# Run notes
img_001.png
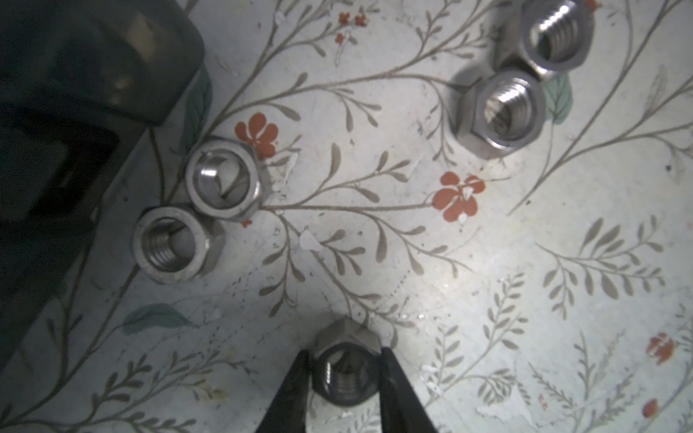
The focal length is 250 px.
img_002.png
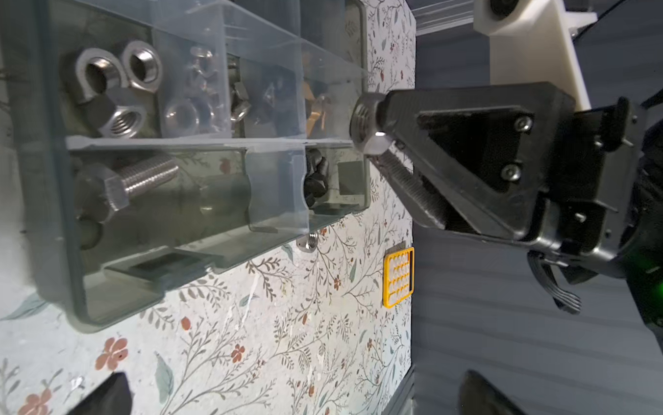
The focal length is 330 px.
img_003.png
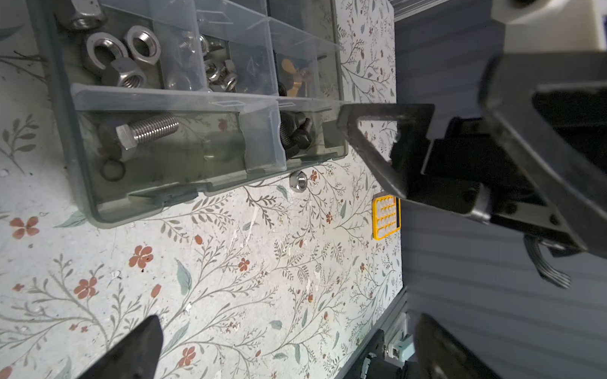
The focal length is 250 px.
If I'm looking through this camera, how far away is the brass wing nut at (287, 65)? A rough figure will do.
Depth: 306 mm.
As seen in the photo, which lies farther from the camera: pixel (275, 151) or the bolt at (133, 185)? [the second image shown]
pixel (275, 151)
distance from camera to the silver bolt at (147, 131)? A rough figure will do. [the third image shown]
171 mm from the camera.
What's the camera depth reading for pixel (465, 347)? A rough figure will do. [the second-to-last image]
Roughly 746 mm.
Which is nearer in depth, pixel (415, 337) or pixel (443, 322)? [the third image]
Pixel (415, 337) is closer to the camera.
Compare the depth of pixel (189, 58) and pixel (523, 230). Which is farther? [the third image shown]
Pixel (189, 58), I'd say.
